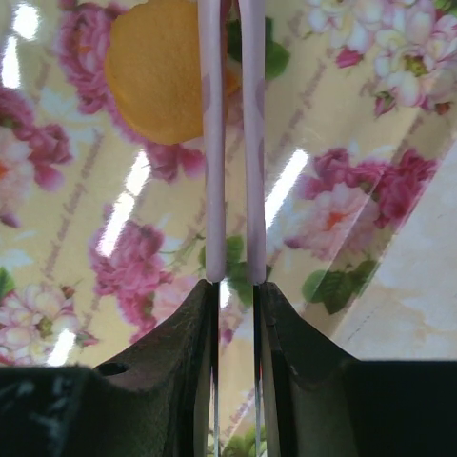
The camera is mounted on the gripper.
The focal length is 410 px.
1. If arms enter from the left and right edges of the photo and the nearer arm always does the grasp, should the right arm take the orange snack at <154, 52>?
no
2. One statement says the orange snack is right of the image centre; another says it is left. Which should be accepted, the second or the first?
the second
3. Starting from the middle of the photo, should the arm slide left or right to touch the floral tray at <23, 207>?
left
